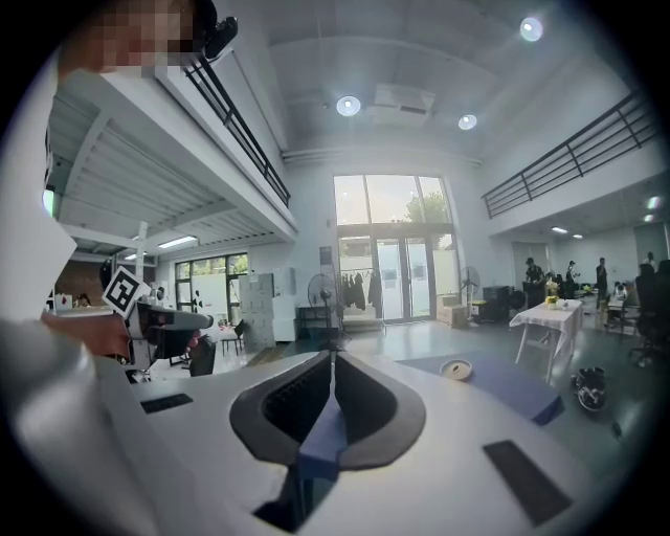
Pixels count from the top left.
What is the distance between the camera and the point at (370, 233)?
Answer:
The camera is separated from the point at (370, 233) by 4.23 m.
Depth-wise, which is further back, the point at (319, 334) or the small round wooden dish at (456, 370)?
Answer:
Of the point at (319, 334) and the small round wooden dish at (456, 370), the more remote from the camera is the point at (319, 334).
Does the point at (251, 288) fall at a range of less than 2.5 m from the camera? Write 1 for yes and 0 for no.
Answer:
0
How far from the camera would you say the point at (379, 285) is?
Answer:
The point at (379, 285) has a depth from the camera of 4.05 m.
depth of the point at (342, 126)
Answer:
The point at (342, 126) appears at a camera distance of 3.50 m.
